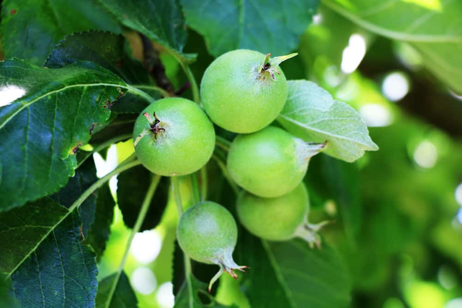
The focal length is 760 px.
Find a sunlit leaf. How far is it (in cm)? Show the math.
Location: (325, 121)
Edge pixels: (288, 95), (376, 149)
Apparent size = √((376 - 288)² + (149 - 95)²) = 103 px
True size ≈ 3.2 cm
Distance from the camera = focal length · true size / apparent size = 760 · 3.2 / 103 = 23.6 cm
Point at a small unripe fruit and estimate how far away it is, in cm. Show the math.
Location: (270, 161)
Edge pixels: (227, 166), (323, 146)
Apparent size = √((323 - 227)² + (166 - 146)²) = 98 px
True size ≈ 3.0 cm
Distance from the camera = focal length · true size / apparent size = 760 · 3.0 / 98 = 23.3 cm
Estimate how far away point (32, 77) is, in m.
0.21
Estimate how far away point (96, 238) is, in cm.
26.3
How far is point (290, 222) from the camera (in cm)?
25.1
